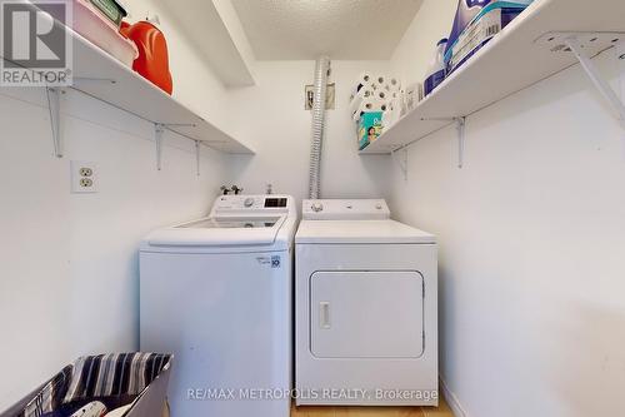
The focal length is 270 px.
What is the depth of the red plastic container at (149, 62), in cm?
109.7
